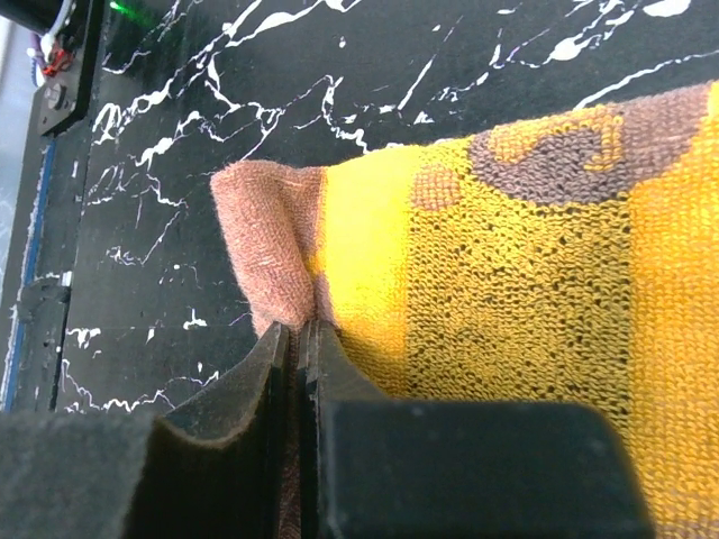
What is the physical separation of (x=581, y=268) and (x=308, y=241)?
0.245 ft

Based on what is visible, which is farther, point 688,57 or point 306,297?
point 306,297

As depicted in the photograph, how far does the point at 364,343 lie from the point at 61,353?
23.5 cm

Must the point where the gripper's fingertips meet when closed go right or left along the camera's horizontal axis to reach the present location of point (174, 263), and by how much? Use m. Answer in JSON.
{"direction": "left", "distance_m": 0.067}

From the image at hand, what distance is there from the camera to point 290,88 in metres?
0.191

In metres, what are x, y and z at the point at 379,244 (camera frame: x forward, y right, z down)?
(0.139, 0.005, -0.007)

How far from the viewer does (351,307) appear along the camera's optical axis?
14.1cm

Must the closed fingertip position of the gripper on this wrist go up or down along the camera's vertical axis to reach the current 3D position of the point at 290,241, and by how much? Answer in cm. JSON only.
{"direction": "up", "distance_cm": 2.7}

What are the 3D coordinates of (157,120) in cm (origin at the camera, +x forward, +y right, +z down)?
(25.4, -10.8, -8.0)

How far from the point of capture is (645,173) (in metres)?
0.107

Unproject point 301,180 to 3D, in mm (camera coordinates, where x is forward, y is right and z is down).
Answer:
(148, -18, -27)

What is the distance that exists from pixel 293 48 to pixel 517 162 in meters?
0.116

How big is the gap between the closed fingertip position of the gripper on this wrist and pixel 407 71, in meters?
0.089

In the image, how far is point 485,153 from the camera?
0.127 meters

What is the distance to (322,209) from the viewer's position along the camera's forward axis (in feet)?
0.490

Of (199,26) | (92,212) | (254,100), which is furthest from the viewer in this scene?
(92,212)

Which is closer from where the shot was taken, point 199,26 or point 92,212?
point 199,26

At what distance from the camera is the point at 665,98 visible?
108 mm

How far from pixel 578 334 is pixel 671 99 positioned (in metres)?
0.053

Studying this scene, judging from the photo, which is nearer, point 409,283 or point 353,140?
point 409,283

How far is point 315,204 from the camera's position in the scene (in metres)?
0.150

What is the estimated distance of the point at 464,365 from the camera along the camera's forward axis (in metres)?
0.124

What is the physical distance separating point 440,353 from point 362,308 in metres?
0.026

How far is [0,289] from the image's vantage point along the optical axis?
1.208 ft

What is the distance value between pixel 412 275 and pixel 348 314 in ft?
0.073

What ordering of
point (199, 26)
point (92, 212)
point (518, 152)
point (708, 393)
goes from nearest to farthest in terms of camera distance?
point (708, 393)
point (518, 152)
point (199, 26)
point (92, 212)

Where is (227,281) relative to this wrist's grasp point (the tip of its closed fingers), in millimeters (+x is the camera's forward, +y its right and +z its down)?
(46, -35, -14)
